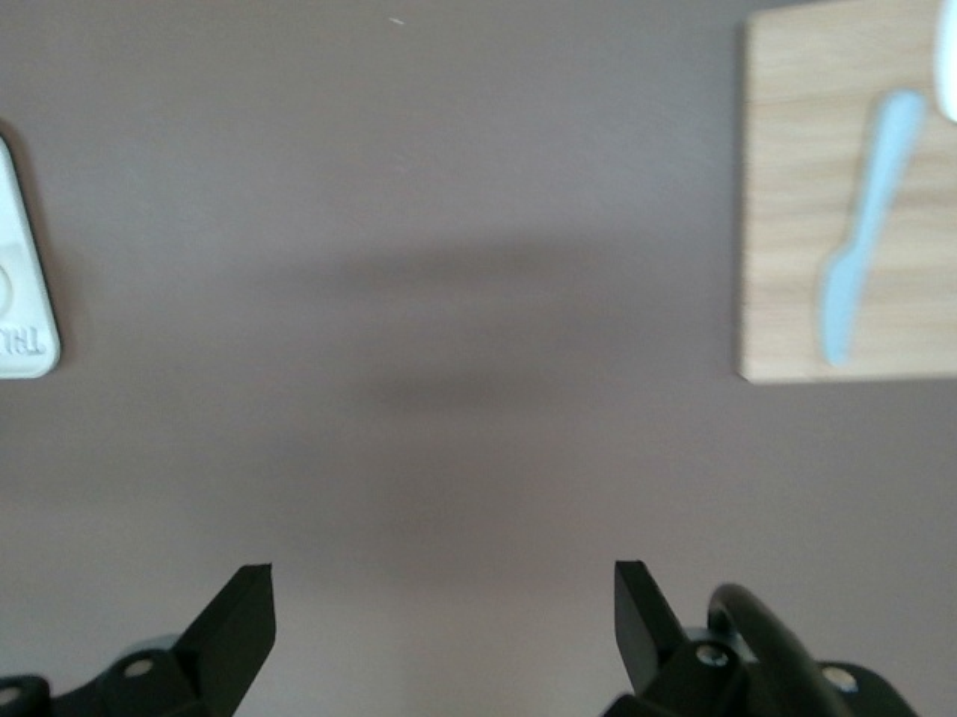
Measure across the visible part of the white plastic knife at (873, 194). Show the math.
Physical size ≈ 16.9 cm
Edge pixels: (823, 352), (907, 89)
Size in the image = √((907 − 823)² + (352 − 89)²) = 276 px
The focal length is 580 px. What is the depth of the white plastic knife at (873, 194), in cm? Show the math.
Depth = focal length × physical size / size in the image = 580 × 16.9 / 276 = 35.5 cm
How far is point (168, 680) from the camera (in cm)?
10.0
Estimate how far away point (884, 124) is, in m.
0.357
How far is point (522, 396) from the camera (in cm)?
45.1
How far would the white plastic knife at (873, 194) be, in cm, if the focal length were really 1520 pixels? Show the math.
Depth = focal length × physical size / size in the image = 1520 × 16.9 / 276 = 93.1 cm
